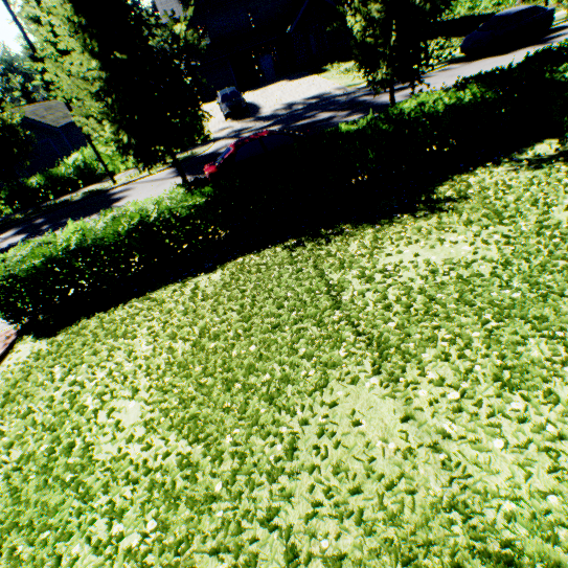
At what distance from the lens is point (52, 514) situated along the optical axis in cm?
355

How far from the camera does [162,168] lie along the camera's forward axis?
19.3 metres

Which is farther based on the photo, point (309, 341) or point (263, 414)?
point (309, 341)

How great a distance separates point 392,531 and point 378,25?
10.3 meters

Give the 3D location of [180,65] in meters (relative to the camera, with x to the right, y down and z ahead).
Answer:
(-2.70, -5.72, 8.75)

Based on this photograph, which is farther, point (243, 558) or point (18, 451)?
point (18, 451)

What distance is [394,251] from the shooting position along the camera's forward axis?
586cm

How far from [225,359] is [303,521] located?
102 inches

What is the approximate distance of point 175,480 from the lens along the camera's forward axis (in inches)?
133

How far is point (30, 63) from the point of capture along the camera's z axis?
58834 mm

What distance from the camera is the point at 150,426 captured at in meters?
4.12

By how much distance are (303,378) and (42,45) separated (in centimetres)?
6688

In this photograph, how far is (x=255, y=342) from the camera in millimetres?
4874

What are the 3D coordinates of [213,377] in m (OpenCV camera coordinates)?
(-0.93, 1.24, 4.51)

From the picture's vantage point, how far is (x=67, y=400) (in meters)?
5.20

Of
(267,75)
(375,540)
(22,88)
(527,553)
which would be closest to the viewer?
(527,553)

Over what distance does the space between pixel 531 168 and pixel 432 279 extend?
4.54 m

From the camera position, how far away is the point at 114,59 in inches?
295

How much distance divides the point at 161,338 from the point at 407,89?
18.6 m

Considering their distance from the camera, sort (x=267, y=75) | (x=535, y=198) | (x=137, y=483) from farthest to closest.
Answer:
(x=267, y=75) → (x=535, y=198) → (x=137, y=483)

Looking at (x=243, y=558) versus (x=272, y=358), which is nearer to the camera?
(x=243, y=558)

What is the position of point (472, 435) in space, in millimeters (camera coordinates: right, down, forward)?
(1545, 1243, 2727)

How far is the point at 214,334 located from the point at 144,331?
172 centimetres
